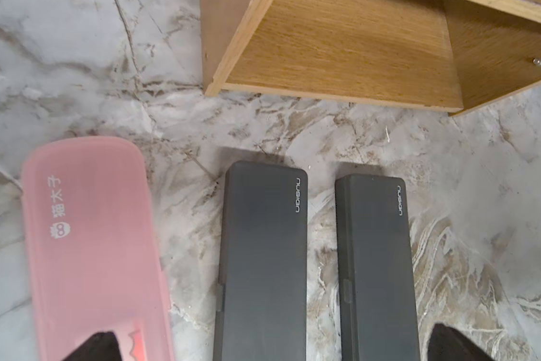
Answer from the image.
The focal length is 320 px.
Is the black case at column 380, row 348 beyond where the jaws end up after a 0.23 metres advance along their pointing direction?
no

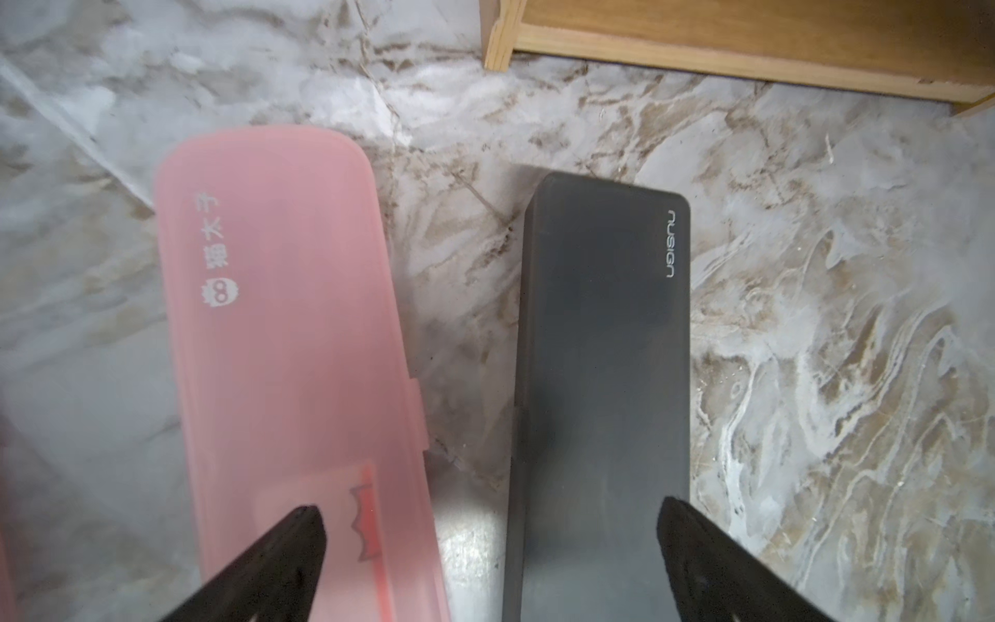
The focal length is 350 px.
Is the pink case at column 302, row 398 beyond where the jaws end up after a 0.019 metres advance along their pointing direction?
yes

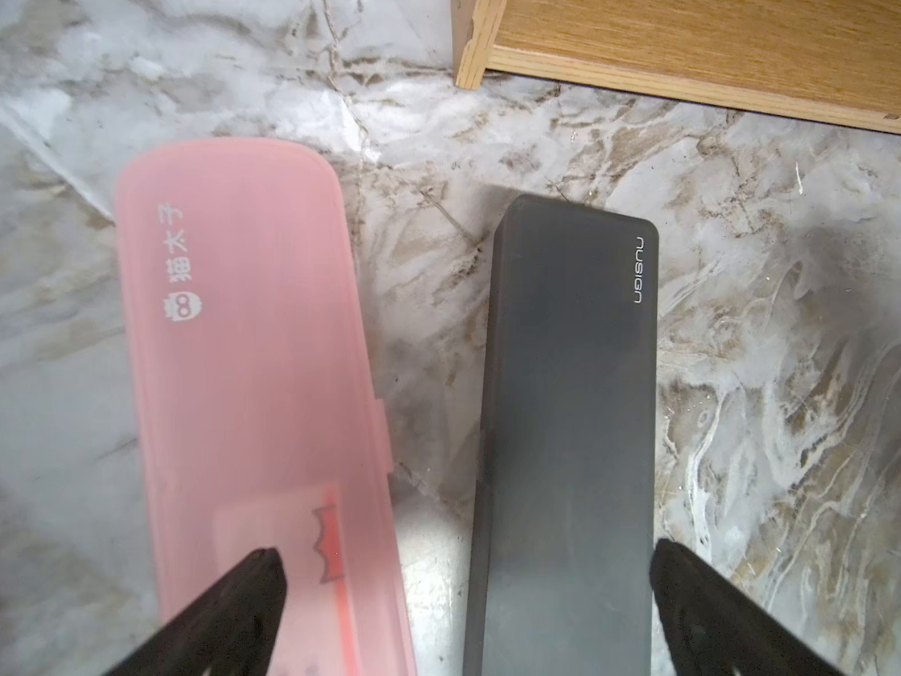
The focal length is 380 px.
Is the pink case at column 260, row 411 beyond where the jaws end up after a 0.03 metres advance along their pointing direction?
yes

